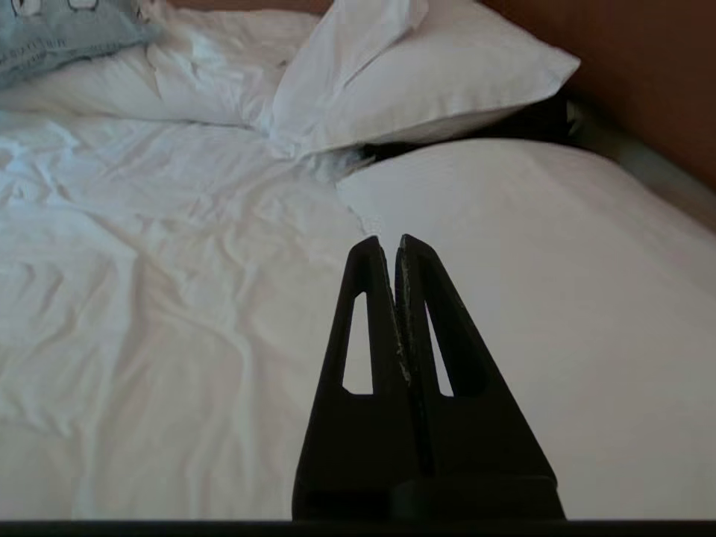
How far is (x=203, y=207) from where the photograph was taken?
821 mm

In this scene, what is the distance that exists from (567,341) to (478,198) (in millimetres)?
226

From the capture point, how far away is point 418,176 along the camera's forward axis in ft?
2.12

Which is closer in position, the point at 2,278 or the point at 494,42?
the point at 2,278

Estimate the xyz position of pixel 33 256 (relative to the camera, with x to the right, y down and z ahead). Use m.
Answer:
(-0.466, -0.018, 0.688)

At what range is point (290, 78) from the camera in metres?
1.06

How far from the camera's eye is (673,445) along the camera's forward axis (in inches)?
10.74

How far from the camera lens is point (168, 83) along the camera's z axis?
112.6cm

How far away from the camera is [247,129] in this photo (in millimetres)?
1138

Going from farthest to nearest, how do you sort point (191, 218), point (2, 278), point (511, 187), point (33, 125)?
1. point (33, 125)
2. point (191, 218)
3. point (2, 278)
4. point (511, 187)

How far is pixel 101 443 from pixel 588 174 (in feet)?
1.87

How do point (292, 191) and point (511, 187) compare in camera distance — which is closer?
point (511, 187)

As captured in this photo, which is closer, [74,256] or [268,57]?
[74,256]

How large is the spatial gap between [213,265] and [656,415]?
0.56 metres

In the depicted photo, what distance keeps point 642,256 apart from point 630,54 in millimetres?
598

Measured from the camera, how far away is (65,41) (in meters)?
1.09

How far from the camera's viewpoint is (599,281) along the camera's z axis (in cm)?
36.8

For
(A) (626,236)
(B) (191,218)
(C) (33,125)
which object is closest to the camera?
(A) (626,236)

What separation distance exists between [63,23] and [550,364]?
1.25 meters

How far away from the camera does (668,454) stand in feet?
0.89

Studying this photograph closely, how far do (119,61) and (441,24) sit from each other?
76.1 cm

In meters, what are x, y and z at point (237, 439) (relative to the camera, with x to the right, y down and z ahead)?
(-0.115, 0.163, 0.456)

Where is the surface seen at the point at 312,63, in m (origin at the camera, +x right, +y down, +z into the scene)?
(-0.091, -0.412, 0.964)
